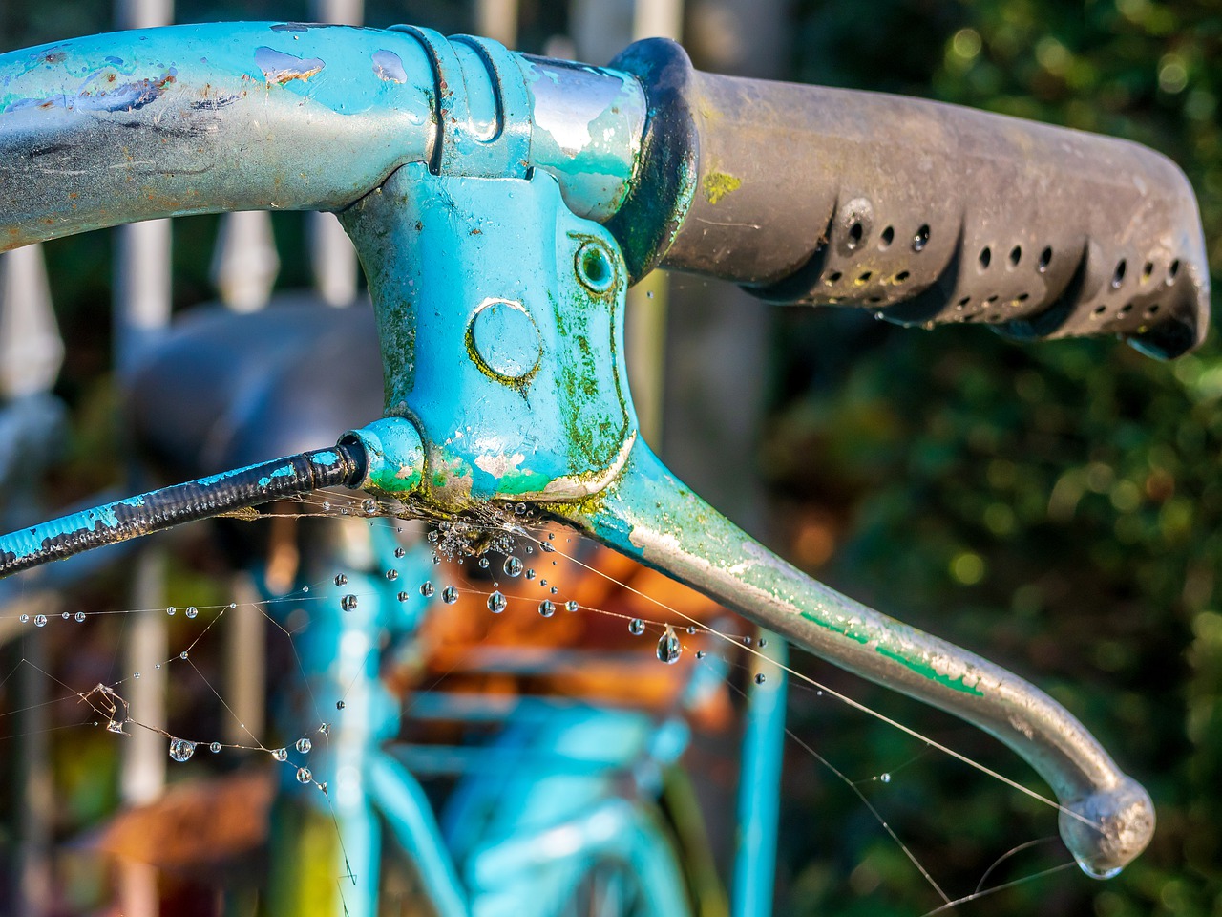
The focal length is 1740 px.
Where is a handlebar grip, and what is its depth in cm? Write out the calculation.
Position in the image: (920, 210)
Opposite edges: (646, 142), (1204, 274)
Apparent size = sqrt((1204 - 646)**2 + (274 - 142)**2) = 573 px
True size ~ 11.0 cm
Depth = focal length * true size / apparent size = 1740 * 11.0 / 573 = 33.4 cm
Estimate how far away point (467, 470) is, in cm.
28.0
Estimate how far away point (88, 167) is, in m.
0.27
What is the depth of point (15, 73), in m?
0.26
